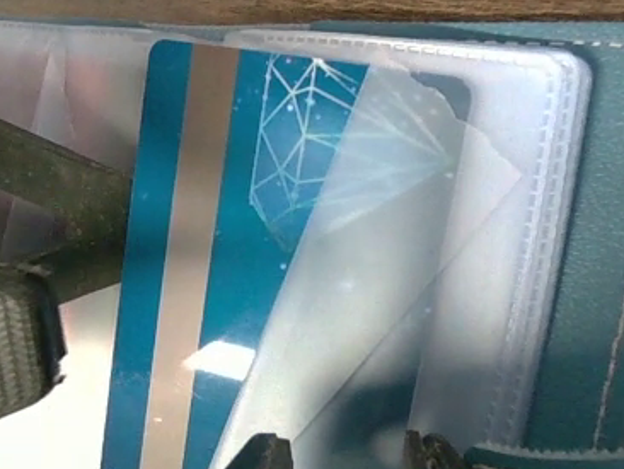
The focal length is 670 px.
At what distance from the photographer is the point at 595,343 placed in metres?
0.08

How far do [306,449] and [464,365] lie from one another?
2.9 cm

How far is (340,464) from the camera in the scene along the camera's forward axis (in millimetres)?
99

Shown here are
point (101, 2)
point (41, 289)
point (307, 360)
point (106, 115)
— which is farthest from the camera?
point (101, 2)

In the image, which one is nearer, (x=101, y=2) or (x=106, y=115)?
(x=106, y=115)

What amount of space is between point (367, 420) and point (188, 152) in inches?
2.00

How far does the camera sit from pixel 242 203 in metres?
0.10

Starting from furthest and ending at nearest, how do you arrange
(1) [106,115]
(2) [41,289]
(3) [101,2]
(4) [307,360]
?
(3) [101,2] → (1) [106,115] → (4) [307,360] → (2) [41,289]

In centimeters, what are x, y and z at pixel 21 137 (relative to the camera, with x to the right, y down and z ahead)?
(-5.0, -1.7, 11.7)

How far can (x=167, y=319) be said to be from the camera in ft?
0.37

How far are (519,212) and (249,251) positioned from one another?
0.137ft

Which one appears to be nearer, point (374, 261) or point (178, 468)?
point (374, 261)

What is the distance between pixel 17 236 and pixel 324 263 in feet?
0.25

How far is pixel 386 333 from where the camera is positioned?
94mm

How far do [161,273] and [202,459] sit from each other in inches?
1.25

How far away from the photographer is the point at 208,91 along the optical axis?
10.7 cm

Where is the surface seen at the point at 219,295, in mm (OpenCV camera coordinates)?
(-15, 10, 107)

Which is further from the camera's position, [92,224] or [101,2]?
[101,2]

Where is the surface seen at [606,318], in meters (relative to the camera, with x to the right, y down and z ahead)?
(0.037, 0.010, 0.082)

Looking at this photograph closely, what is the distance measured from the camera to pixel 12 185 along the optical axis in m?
0.12

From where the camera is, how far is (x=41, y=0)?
6.53 inches

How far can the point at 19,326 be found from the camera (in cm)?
7.7
